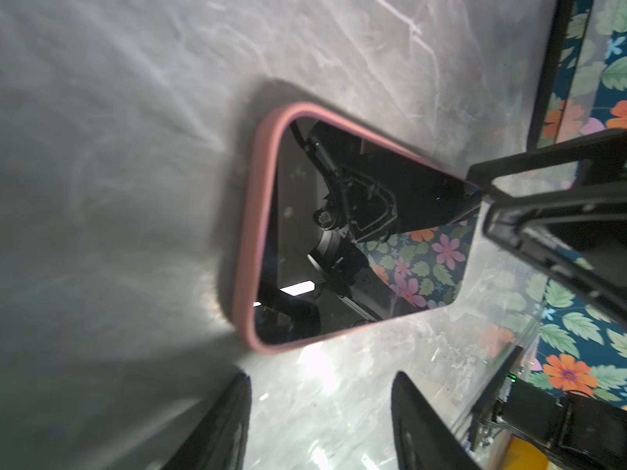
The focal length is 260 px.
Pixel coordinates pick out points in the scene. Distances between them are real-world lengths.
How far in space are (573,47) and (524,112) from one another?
84 millimetres

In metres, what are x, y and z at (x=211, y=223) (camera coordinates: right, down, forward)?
(-0.030, -0.003, 0.078)

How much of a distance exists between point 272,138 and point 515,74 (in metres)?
0.229

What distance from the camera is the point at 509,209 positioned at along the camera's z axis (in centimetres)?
10.7

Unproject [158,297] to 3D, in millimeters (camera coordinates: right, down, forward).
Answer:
(-42, 16, 73)

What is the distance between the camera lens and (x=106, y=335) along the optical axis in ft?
0.222

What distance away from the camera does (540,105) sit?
0.240m

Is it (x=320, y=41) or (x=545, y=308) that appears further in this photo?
(x=545, y=308)

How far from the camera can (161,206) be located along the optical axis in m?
0.069

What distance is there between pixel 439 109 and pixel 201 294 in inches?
5.70

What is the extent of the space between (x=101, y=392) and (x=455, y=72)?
196 mm

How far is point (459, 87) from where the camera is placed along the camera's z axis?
0.149 m

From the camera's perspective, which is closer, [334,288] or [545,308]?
[334,288]

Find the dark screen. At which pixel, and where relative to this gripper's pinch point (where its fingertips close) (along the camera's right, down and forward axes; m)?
[308,252], offset (-0.004, -0.046, -0.002)

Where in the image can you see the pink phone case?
(250, 228)

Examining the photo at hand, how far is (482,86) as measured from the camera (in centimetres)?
16.8

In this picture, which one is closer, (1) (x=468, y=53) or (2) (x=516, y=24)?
(1) (x=468, y=53)

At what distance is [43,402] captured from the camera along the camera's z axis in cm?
6.3

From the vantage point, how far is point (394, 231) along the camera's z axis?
11.8 centimetres
